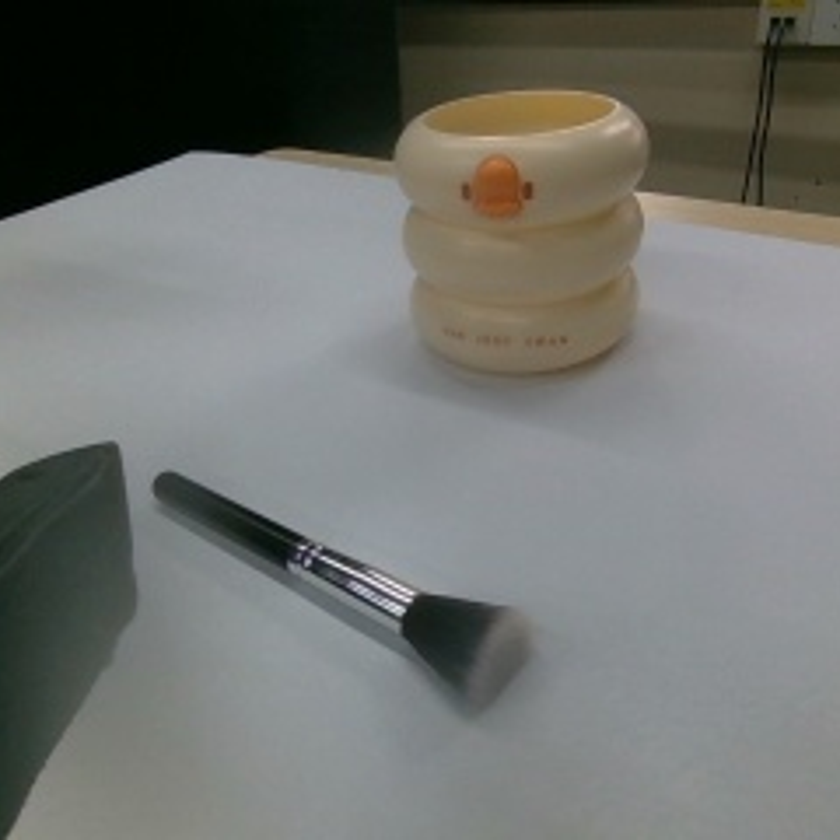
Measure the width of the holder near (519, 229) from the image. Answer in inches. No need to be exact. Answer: The estimated width of the holder near (519, 229) is 4 in.
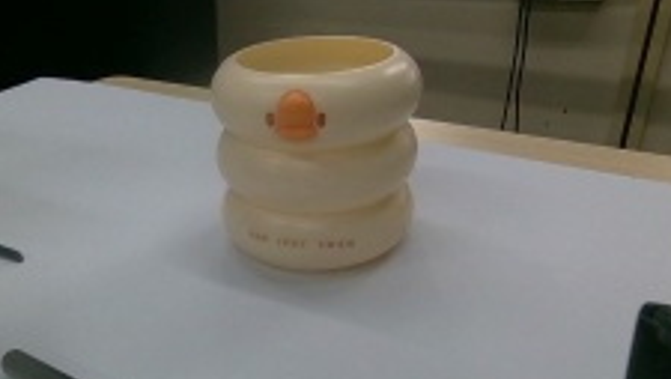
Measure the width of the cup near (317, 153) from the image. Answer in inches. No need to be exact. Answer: The estimated width of the cup near (317, 153) is 4 in.
